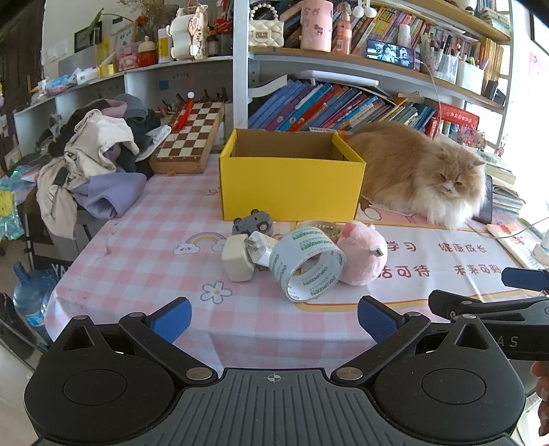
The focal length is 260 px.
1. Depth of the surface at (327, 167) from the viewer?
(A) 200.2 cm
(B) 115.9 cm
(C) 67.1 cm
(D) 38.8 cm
D
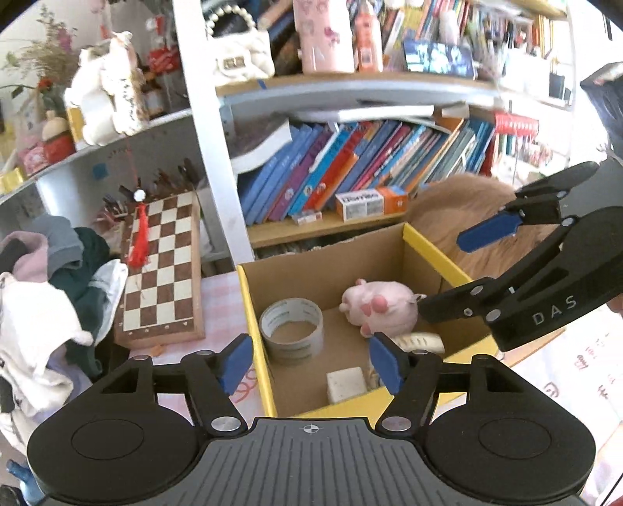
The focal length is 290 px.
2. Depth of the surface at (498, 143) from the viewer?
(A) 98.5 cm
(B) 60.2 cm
B
